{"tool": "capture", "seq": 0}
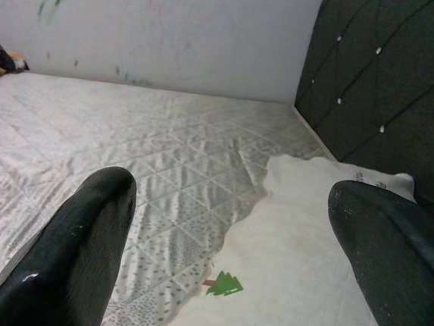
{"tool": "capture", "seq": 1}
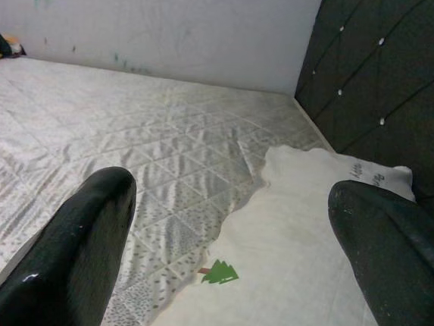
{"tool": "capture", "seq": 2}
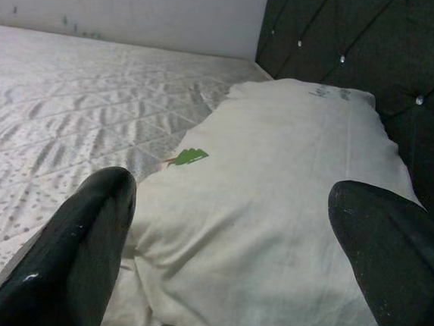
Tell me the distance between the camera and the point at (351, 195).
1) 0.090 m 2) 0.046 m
1)
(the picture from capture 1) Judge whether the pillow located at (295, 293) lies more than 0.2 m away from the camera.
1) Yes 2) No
1)
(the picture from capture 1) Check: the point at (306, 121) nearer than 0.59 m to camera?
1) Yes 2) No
2)
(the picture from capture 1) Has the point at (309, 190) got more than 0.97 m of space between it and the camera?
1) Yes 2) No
2)
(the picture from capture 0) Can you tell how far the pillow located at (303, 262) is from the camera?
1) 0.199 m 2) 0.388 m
2)
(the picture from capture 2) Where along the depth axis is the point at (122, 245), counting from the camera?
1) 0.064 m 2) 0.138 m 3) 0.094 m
3)
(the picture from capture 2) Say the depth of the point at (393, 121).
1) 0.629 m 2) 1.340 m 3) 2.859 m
1)
